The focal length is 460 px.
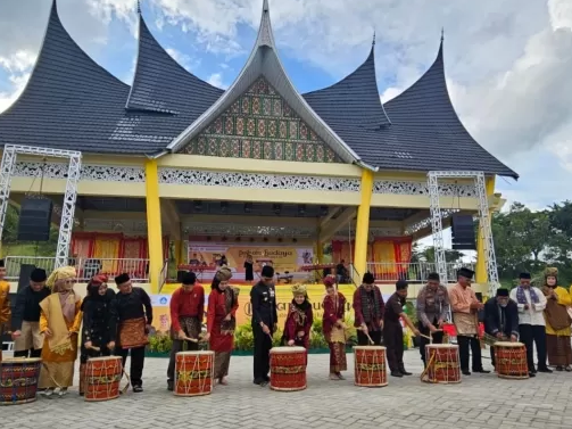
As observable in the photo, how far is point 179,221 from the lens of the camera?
19.3 m

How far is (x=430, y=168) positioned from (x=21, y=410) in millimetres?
12825

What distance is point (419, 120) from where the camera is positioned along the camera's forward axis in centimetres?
1801

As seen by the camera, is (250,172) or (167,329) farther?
(250,172)

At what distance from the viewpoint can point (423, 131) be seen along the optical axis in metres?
17.3

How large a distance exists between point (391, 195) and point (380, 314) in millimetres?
8795

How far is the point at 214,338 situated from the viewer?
19.6 ft

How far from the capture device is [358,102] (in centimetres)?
1820

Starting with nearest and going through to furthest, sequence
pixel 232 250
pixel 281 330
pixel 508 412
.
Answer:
pixel 508 412
pixel 281 330
pixel 232 250

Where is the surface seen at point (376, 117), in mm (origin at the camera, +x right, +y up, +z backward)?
(3531, 3741, -17634)

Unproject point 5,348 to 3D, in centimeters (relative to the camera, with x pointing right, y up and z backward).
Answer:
(-691, -331, -1164)

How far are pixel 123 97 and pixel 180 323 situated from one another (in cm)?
1271

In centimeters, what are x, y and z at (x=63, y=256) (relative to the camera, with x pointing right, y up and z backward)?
(-584, -111, -1236)

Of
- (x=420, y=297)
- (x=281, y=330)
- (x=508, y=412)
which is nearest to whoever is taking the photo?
(x=508, y=412)

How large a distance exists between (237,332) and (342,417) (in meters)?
6.81

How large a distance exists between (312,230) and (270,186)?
635cm

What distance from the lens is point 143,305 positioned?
19.1 ft

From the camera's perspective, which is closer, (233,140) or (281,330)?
(281,330)

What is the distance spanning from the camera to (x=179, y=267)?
16.8 m

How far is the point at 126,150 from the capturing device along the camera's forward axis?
13.4 meters

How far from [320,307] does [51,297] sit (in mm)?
8253

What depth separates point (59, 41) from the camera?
1658 cm

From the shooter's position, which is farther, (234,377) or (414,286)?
(414,286)
